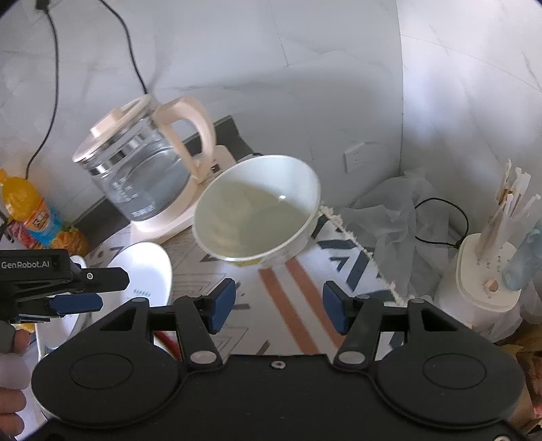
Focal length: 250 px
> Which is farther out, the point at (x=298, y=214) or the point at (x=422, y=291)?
the point at (x=422, y=291)
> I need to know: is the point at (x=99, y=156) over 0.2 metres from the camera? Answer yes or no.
yes
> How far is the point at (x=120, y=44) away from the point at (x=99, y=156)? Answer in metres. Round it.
around 0.23 metres
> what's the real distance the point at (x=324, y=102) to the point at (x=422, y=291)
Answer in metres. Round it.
around 0.61 metres
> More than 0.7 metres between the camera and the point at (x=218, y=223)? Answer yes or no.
no
